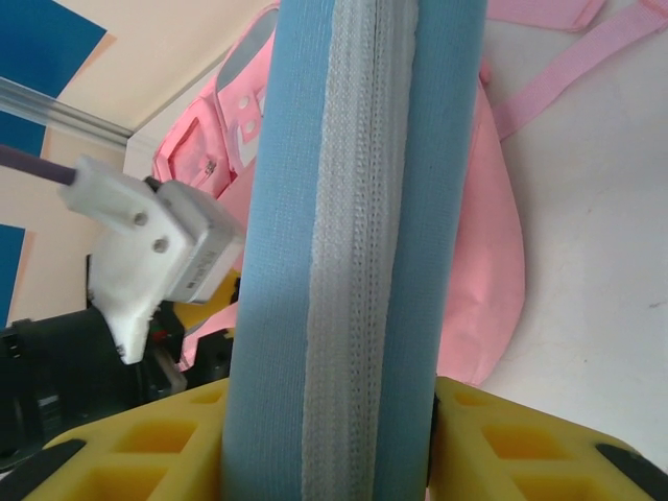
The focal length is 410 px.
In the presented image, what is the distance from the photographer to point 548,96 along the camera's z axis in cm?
27.4

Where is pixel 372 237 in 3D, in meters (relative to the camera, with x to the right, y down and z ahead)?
(0.006, -0.002, 0.065)

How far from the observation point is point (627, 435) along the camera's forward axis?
0.212m

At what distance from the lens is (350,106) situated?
65mm

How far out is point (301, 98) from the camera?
2.68 inches

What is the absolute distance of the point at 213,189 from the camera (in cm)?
37.7

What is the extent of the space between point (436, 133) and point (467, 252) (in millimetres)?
195

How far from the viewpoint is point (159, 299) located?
0.181 meters

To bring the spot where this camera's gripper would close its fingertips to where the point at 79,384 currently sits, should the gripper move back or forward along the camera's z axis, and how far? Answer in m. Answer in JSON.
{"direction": "forward", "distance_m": 0.083}

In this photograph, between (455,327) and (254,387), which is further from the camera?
(455,327)

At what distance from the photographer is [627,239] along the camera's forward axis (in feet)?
0.752

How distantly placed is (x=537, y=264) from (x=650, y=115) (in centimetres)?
10.5

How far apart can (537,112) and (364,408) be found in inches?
10.93

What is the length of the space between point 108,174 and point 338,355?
15.1 centimetres

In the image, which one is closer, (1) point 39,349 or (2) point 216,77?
(1) point 39,349

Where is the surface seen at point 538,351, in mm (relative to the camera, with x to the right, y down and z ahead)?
(126, 62, 249)

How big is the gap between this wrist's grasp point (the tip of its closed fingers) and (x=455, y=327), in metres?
0.176

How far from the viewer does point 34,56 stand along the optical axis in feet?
2.157

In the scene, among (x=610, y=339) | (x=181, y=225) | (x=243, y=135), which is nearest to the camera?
(x=181, y=225)

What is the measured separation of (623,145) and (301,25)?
0.810ft

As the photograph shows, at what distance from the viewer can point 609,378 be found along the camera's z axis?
8.75 inches

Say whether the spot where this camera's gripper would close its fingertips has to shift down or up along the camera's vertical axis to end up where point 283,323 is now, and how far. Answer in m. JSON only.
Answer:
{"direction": "up", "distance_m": 0.022}

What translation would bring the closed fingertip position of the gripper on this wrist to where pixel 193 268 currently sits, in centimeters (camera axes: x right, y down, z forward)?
(-6.3, -2.6, 8.8)

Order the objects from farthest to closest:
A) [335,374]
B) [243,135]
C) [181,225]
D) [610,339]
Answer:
[243,135], [610,339], [181,225], [335,374]

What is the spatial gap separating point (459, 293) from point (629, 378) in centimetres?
9.7

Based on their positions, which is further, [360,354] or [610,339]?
[610,339]

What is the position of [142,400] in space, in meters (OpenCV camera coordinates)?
(-0.090, 0.071, 0.194)
